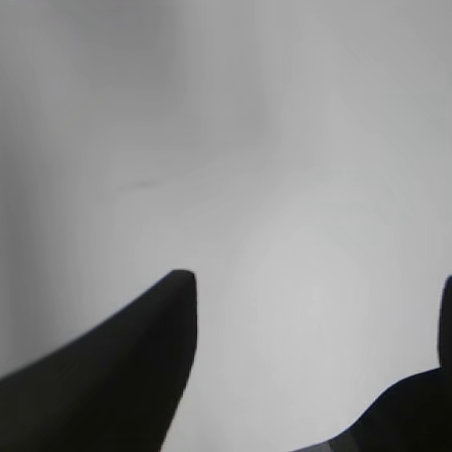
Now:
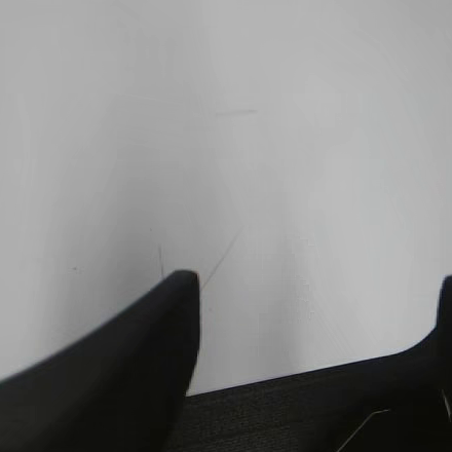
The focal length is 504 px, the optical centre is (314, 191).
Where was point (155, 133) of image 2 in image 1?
[43, 226]
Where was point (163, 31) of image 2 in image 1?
[29, 80]
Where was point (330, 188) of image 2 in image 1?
[256, 278]
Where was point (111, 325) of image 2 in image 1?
on the gripper
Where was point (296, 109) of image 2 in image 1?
[213, 183]
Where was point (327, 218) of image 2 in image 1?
[254, 313]
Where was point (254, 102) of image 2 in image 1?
[161, 176]
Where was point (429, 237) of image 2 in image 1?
[362, 324]
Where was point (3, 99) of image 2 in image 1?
out of view
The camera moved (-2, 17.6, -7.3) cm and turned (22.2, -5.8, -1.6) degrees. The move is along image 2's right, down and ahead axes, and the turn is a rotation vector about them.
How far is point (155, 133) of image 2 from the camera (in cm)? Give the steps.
Match in image 1: (43, 226)
Lens distortion: small
With the camera's turn undone = (43, 226) rotated by (-22.2, 5.8, 1.6) degrees = (78, 424)
Disparity in y = 424 - 133 = 291 px
Pixels from centre = 424 - 191 = 233 px
Depth = (focal length · move down - pixels from centre · move ahead) / disparity = (504 · 17.6 - 233 · (-7.3)) / 291 = (8870.4 - (-1700.9)) / 291 = 10571.3 / 291 = 36.3 cm
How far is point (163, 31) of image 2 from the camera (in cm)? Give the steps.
Match in image 1: (29, 80)
Lens distortion: small
With the camera's turn undone = (29, 80) rotated by (-22.2, 5.8, 1.6) degrees = (96, 272)
Disparity in y = 272 - 31 = 241 px
Pixels from centre = 272 - 191 = 81 px
Depth = (focal length · move down - pixels from centre · move ahead) / disparity = (504 · 17.6 - 81 · (-7.3)) / 241 = (8870.4 - (-591.3)) / 241 = 9461.7 / 241 = 39.3 cm
